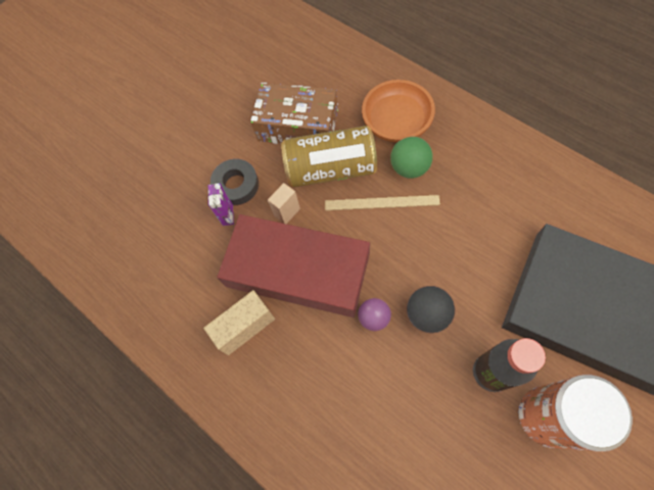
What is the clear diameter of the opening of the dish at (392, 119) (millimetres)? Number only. 95
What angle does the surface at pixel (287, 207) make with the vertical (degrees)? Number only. 1
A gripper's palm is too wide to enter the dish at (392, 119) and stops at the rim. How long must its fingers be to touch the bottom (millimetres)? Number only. 18
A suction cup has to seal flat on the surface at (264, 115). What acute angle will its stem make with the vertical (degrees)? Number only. 0
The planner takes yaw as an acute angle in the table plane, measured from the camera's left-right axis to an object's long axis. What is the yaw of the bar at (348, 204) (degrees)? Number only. 1
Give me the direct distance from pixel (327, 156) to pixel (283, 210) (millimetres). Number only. 91
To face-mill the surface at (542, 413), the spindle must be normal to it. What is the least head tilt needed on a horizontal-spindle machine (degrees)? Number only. 0
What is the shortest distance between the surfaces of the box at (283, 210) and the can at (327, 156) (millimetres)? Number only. 11
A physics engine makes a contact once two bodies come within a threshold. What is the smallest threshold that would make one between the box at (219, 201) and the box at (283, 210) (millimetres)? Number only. 58
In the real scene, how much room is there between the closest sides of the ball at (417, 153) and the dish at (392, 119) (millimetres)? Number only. 7
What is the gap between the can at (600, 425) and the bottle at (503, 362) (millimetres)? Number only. 19
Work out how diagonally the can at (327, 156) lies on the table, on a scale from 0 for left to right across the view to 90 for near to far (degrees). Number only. 8
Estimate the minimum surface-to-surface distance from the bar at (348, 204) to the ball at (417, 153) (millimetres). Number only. 25
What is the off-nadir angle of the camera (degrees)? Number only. 22
